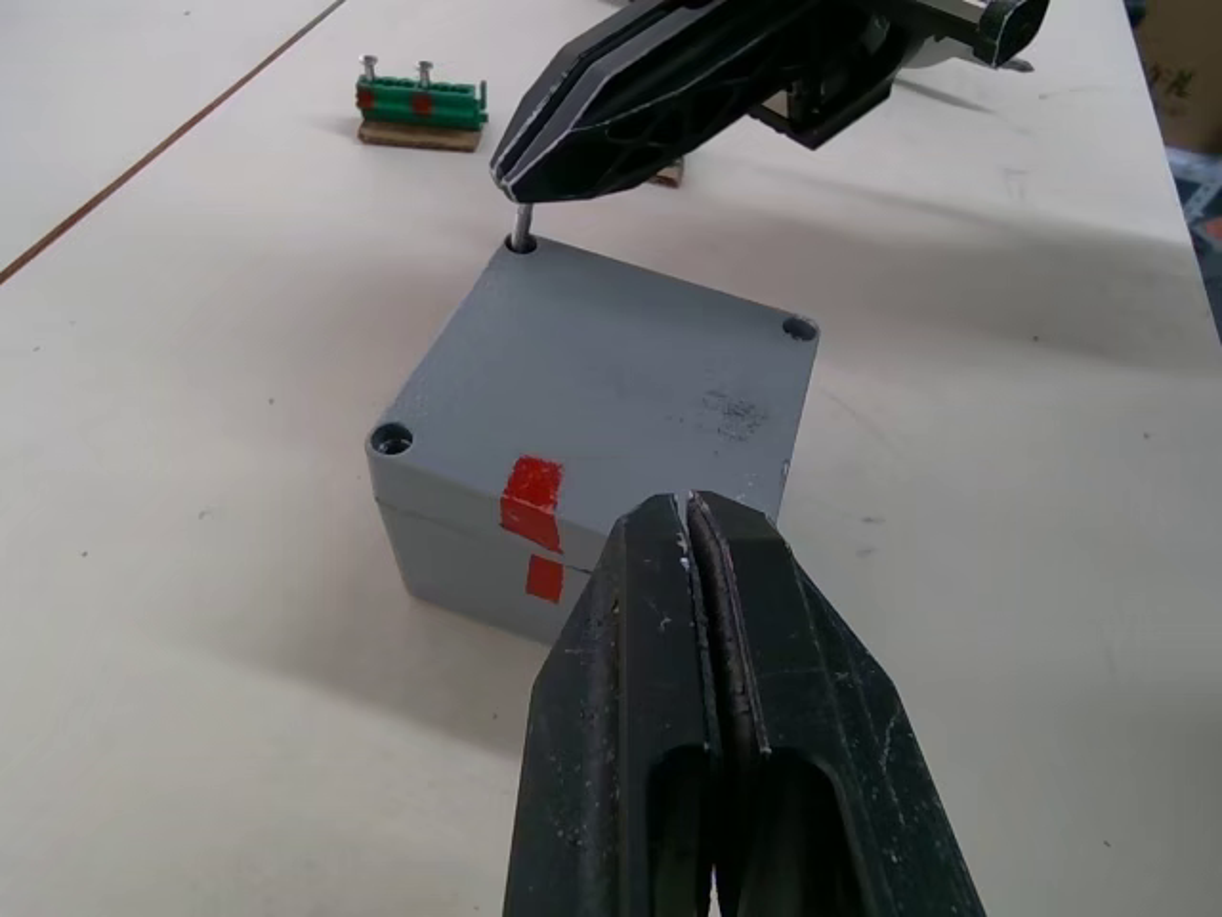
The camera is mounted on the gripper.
I'm trying to figure out if the small green terminal block @ (417, 106) or the screw @ (520, 241) is closer to the camera. Which?
[A] the small green terminal block [B] the screw
-> [B]
Could a parallel gripper set to 3.7cm close around the lid @ (640, 388)?
[A] Yes [B] No
-> [B]
Let me check the distance from the screw @ (520, 241) to the lid @ (640, 388).
[A] 3.1cm [B] 5.0cm [C] 1.9cm
-> [B]
